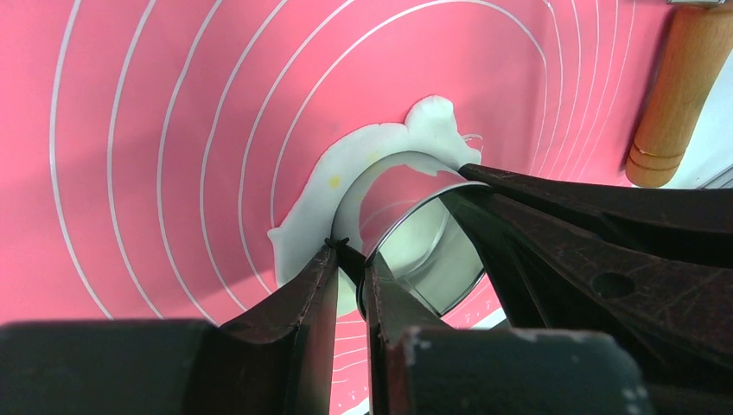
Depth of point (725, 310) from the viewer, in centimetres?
7.3 cm.
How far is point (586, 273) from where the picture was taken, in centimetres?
Roughly 9.6 cm from the viewpoint.
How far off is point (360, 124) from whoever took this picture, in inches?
That's 5.0 in.
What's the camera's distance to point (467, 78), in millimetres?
About 139 mm.
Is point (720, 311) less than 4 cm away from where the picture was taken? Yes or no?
no
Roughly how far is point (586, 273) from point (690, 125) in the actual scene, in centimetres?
They're about 20.0 cm apart.
